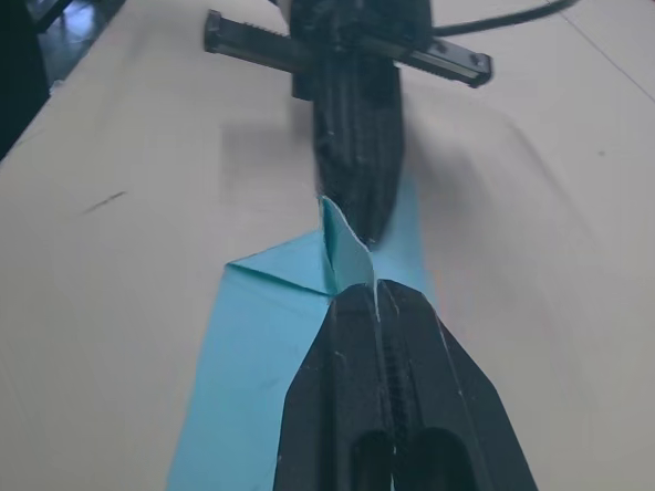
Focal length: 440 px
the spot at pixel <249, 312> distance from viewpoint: 5.4in
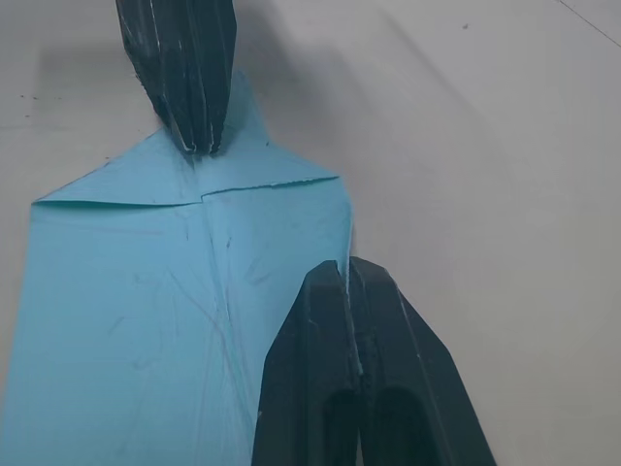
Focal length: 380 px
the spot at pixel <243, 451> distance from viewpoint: 3.0in
